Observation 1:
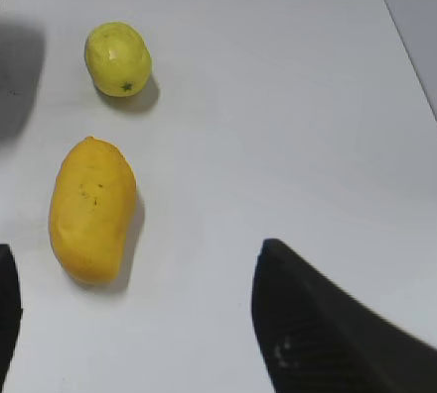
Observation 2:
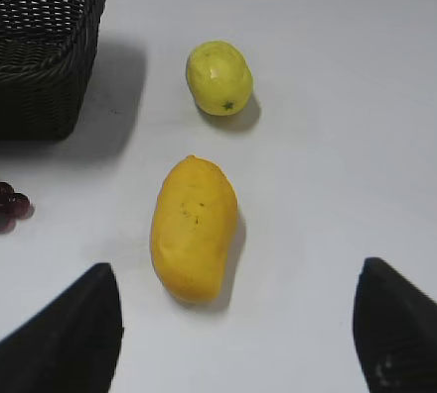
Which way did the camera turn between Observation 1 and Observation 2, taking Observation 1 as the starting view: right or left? left
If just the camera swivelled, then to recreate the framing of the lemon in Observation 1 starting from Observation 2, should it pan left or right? right
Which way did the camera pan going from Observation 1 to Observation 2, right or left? left
